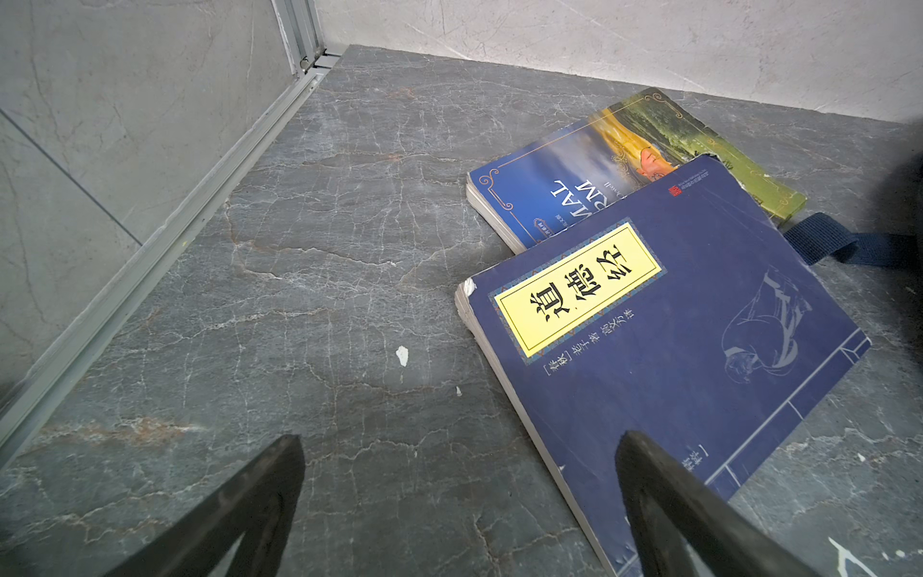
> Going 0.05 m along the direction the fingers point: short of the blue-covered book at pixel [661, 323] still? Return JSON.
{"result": true}
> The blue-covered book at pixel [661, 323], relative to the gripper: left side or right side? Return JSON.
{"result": "right"}
